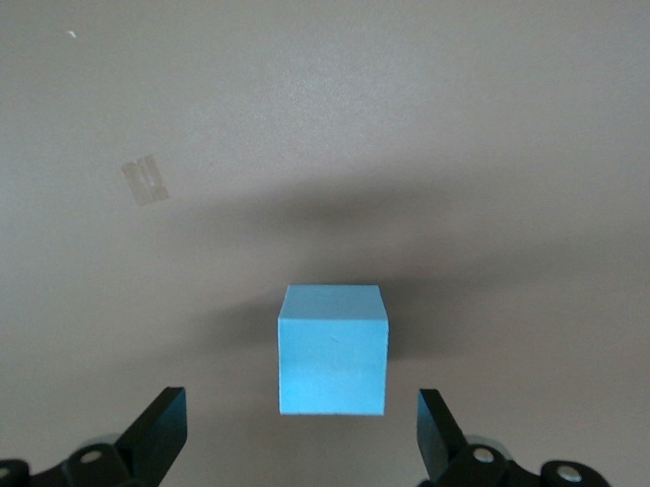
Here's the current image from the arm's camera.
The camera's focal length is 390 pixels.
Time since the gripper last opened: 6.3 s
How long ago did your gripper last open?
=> 6.3 seconds ago.
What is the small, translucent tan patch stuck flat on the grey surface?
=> It looks like a piece of tape.
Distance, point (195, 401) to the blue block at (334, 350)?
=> 143 mm
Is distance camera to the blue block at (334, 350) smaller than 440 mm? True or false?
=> true
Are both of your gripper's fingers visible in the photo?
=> Yes, both are visible.
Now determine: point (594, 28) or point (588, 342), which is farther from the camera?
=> point (588, 342)
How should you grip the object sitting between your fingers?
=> Close evenly on its two opposite sides.
